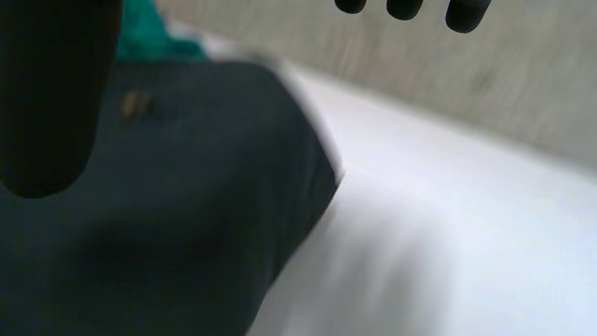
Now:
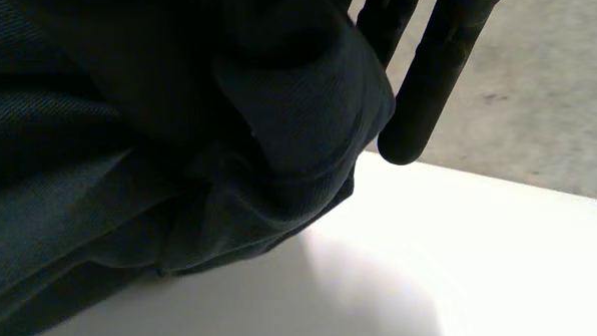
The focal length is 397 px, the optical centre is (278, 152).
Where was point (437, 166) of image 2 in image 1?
[586, 172]
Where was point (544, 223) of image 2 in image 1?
out of view
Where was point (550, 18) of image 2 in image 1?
out of view
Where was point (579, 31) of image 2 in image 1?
out of view
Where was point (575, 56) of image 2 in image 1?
out of view
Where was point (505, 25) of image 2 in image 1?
out of view
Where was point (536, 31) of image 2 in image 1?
out of view
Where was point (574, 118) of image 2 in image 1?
out of view
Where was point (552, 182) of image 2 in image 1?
out of view
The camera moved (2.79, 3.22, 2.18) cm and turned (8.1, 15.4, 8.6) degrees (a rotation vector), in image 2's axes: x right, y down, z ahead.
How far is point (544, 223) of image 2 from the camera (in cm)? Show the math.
Same point in image 1: out of view, so can't triangulate
Depth by eye ~ 37.9 cm
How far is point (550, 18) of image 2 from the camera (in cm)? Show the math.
Same point in image 1: out of view, so can't triangulate
Depth by eye ~ 49.4 cm
